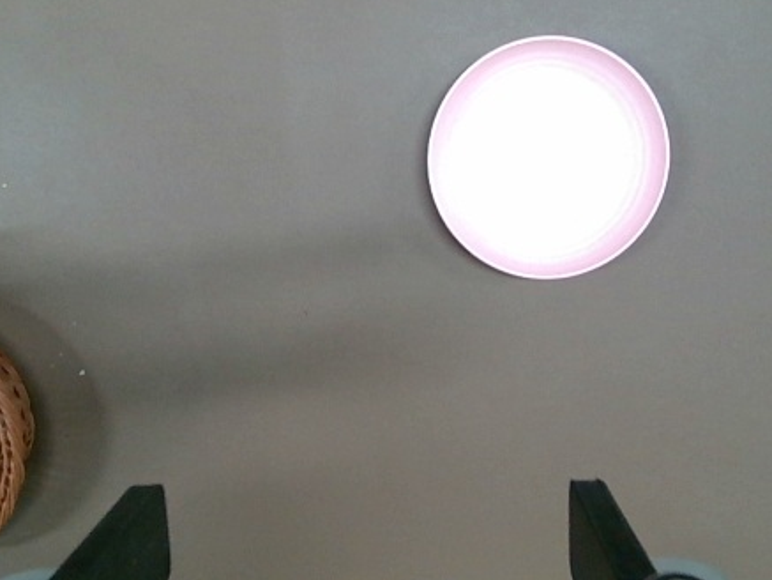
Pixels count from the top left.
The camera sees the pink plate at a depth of 57 cm.
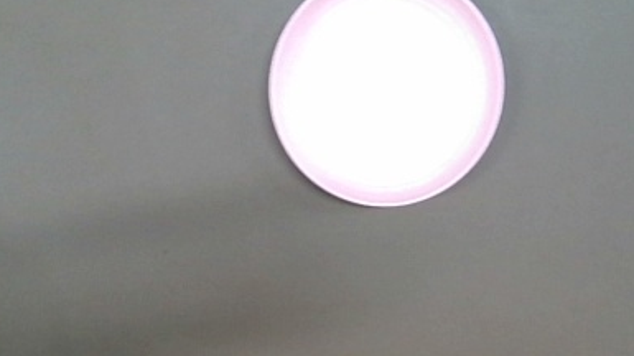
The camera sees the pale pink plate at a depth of 55 cm.
